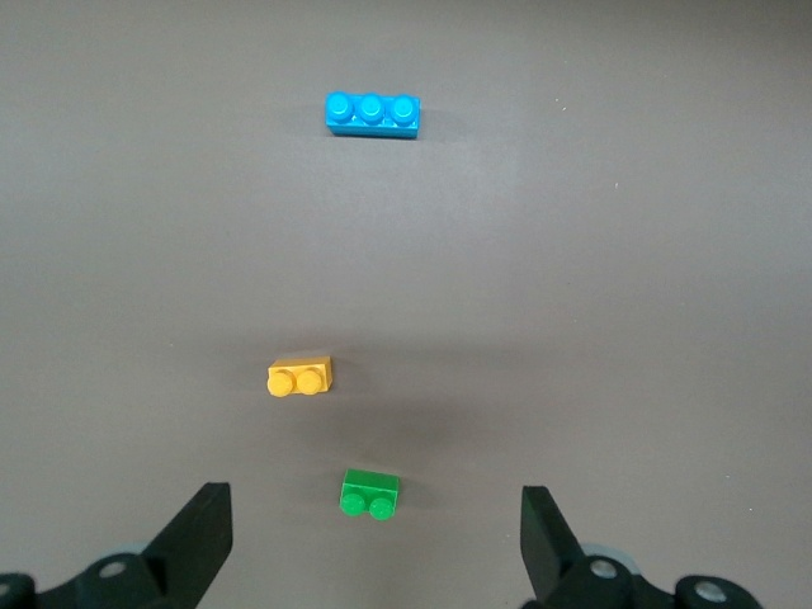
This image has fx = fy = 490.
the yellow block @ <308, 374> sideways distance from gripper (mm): 98 left
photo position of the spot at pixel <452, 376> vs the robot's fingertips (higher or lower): higher
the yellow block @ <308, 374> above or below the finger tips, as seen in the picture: above
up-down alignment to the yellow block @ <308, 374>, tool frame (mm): 39 down
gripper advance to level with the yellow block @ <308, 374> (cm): 36
